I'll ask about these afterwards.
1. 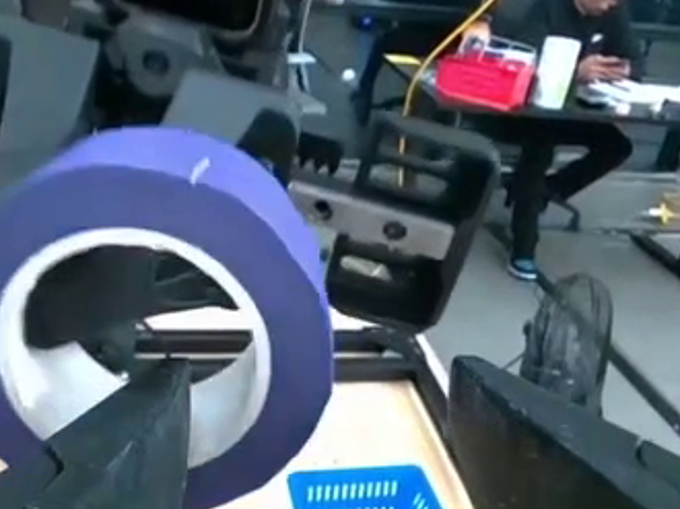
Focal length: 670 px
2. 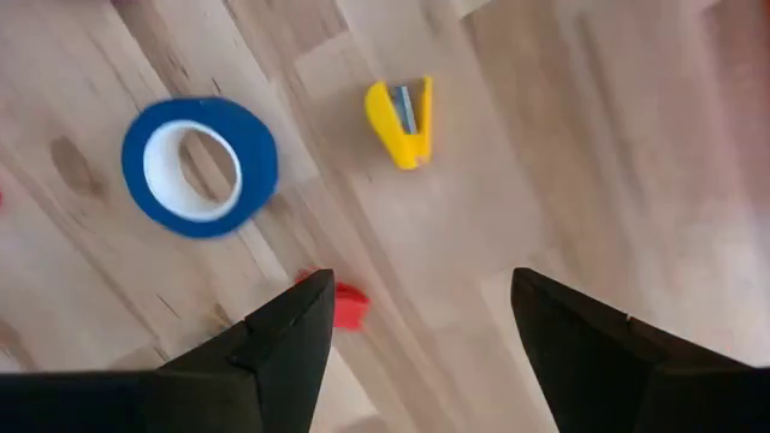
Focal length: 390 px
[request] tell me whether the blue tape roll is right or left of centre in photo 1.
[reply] Left.
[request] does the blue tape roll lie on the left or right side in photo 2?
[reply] Left.
